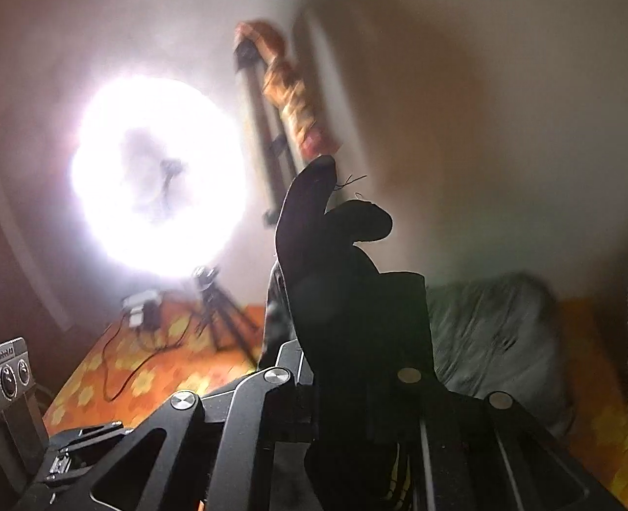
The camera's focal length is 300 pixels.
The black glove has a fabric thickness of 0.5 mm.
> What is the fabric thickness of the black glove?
The black glove's fabric is 0.5 mm thick.
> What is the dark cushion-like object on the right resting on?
An orange floral cloth
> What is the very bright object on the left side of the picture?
A ring light
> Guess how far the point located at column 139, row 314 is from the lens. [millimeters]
Approximately 664 mm
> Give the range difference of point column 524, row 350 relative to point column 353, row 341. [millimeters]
Approximately 175 mm
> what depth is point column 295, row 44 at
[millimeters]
Approximately 330 mm
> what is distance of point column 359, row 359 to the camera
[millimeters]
Approximately 93 mm
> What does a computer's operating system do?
It manages the computer's hardware and lets other programs run.
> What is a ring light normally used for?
It is used to give even lighting for photos or videos.
